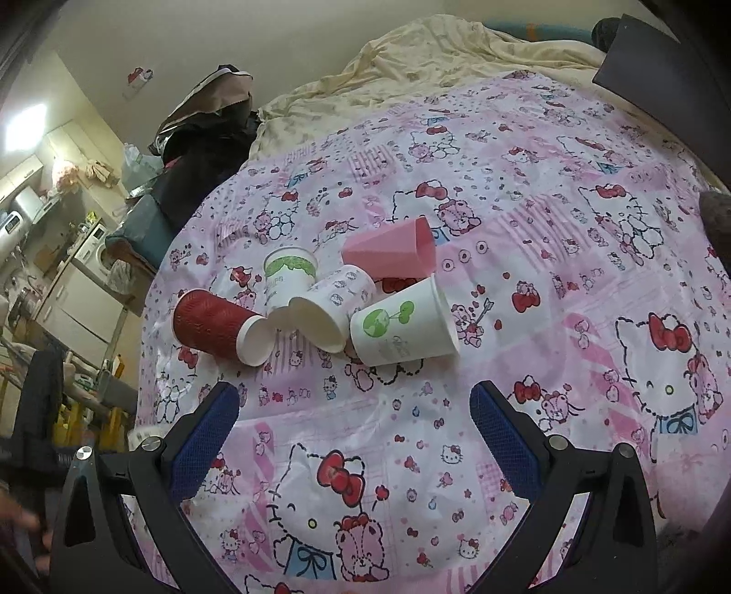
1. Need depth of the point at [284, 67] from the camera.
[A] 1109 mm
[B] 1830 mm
A
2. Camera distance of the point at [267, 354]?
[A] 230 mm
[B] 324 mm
B
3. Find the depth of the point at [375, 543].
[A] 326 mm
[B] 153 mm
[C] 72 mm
B
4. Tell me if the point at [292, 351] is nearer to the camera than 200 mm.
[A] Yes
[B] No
B
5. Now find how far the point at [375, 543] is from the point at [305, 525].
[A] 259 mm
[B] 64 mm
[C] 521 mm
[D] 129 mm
B
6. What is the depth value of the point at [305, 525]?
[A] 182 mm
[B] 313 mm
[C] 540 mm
A
